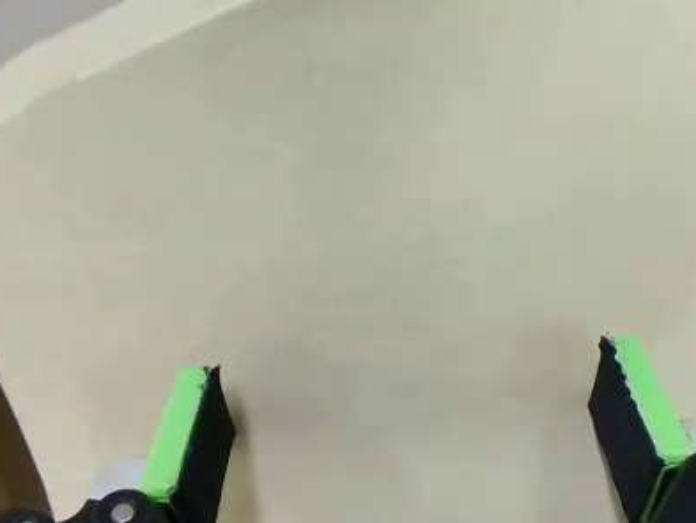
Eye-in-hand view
I'd like to know the distance between point (280, 412) and point (601, 281).
[1] 8 cm
[2] 16 cm
1
Out of point (32, 483) and point (549, 293), which is closer in?
[1] point (32, 483)
[2] point (549, 293)
2
what depth is point (280, 412) at
[1] 14 cm
[2] 8 cm
[3] 47 cm
[4] 26 cm
1
Determine whether point (603, 302) is positioned at a distance of less than 30 cm from the camera.
[1] No
[2] Yes
2
Say how far point (30, 286) is from point (603, 302).
[1] 27 cm
[2] 13 cm
2
Report the depth value at point (30, 286).
[1] 9 cm
[2] 5 cm
[3] 14 cm
[4] 3 cm
3
does point (107, 415) sit further than 6.9 cm away from the lens
[1] Yes
[2] No
1
Report the depth value at point (601, 281).
[1] 13 cm
[2] 29 cm
[3] 9 cm
[4] 20 cm
1
